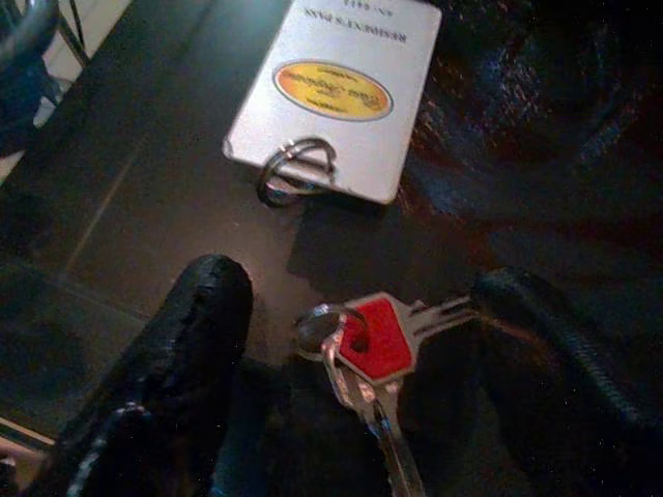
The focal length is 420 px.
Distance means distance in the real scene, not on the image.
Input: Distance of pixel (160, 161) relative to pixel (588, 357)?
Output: 5 inches
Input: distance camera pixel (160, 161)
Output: 5 inches
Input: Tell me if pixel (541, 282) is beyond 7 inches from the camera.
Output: no
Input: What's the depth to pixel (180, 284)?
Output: 3 inches
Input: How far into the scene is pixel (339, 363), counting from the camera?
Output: 4 inches
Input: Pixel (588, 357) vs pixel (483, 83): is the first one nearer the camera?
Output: yes
